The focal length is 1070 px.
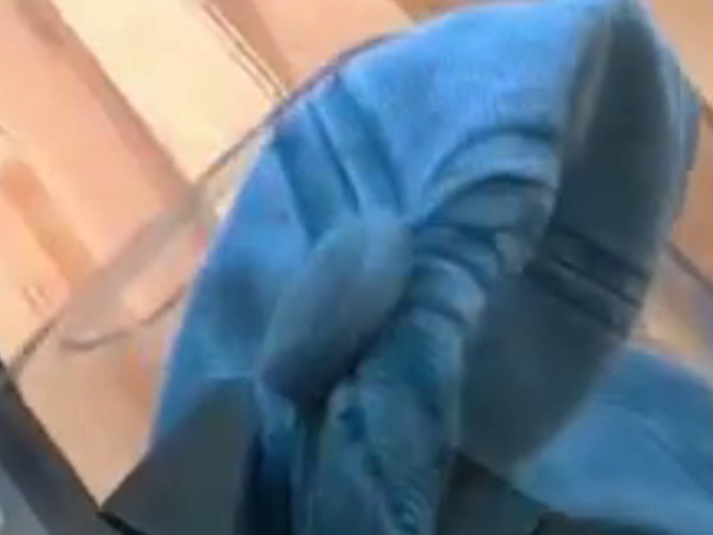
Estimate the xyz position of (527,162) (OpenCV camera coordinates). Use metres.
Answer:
(0.016, -0.010, 0.106)

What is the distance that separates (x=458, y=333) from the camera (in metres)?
0.095

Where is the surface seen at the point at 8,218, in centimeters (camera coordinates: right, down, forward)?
(-12.7, -1.8, 37.3)

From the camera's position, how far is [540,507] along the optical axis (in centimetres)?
7.8

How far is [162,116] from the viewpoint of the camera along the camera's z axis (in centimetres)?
36.2

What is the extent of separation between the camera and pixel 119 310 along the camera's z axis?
35.8 centimetres

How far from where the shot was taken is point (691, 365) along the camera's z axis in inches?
12.33

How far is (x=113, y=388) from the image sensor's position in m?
0.355

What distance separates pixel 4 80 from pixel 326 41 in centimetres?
12.4

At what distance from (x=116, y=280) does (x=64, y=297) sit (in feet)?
0.070

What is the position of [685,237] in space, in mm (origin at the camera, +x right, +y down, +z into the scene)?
(91, -9, 318)

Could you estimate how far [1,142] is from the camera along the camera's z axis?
1.239ft

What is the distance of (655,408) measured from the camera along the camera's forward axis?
0.289 metres

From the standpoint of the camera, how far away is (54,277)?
14.42 inches
